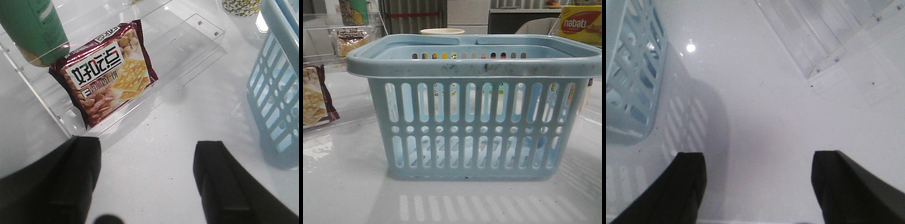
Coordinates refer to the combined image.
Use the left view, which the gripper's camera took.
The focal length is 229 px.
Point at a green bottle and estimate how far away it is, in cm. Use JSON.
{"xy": [33, 28], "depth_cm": 27.1}
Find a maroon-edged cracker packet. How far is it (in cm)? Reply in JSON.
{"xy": [105, 72], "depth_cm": 32.6}
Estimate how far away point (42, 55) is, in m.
0.300
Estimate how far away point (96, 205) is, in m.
0.321
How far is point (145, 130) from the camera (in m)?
0.379
